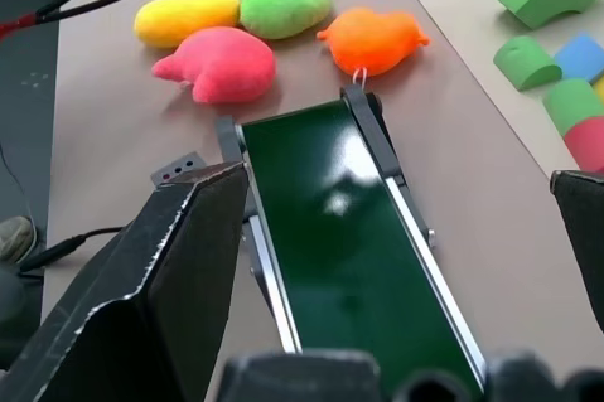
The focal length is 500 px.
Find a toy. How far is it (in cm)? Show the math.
Location: (228, 66)
Edge pixels: (154, 66), (275, 66)
Apparent span = 275 − 154 = 121 px
Actual span ≈ 10.6 cm
Distance = focal length × actual span / apparent span = 500 × 10.6 / 121 = 43.8 cm
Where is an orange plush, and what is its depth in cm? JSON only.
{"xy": [368, 40], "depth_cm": 45.2}
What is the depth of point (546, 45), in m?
0.511
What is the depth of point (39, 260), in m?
0.358
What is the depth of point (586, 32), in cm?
52.3
